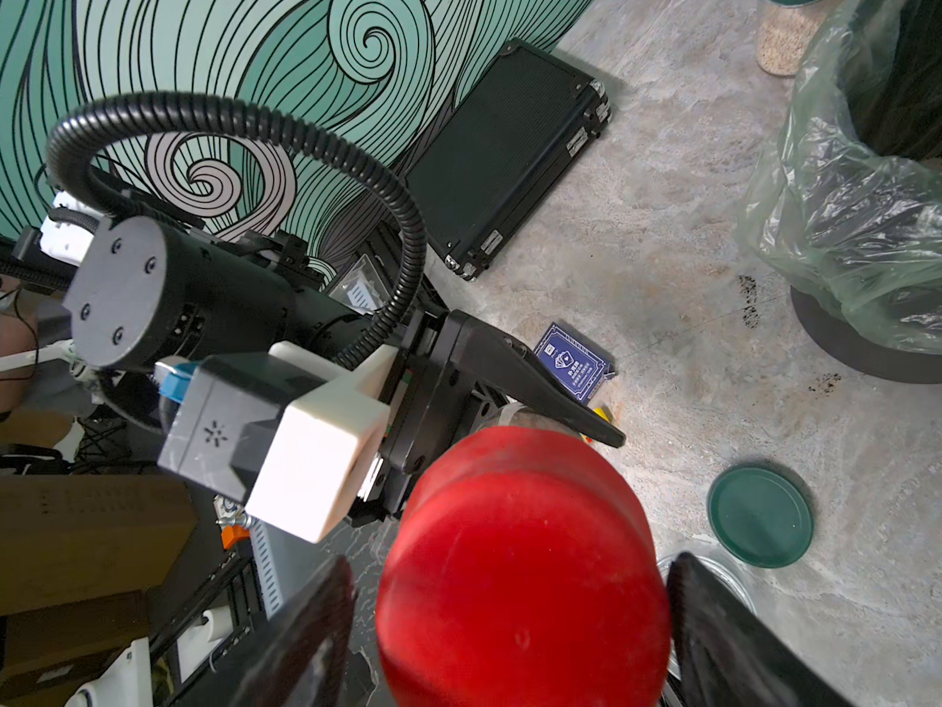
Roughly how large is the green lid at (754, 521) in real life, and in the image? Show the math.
True size ≈ 7.9 cm
Edges: (727, 549), (792, 484)
Size in the image = √((792 − 727)² + (549 − 484)²) = 92 px
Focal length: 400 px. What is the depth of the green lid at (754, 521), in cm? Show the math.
Distance = focal length × true size ÷ size in the image = 400 × 7.9 ÷ 92 = 34.3 cm
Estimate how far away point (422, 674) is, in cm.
7.9
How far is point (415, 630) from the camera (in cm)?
7.9
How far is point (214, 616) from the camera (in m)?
0.666
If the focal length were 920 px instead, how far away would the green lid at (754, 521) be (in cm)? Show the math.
Distance = focal length × true size ÷ size in the image = 920 × 7.9 ÷ 92 = 79.0 cm
